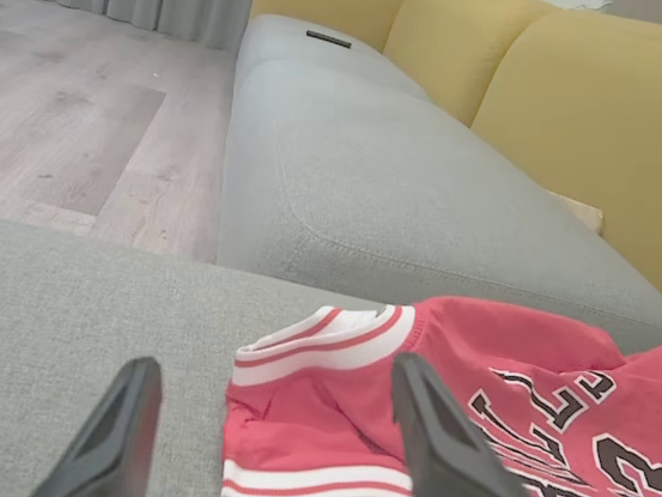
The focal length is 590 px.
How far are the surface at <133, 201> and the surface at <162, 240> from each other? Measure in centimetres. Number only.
17.9
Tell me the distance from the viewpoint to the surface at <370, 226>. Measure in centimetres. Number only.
66.8
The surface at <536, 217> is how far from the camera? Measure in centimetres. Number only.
86.4
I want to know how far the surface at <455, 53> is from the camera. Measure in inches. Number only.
75.9
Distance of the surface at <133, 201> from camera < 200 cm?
Yep.
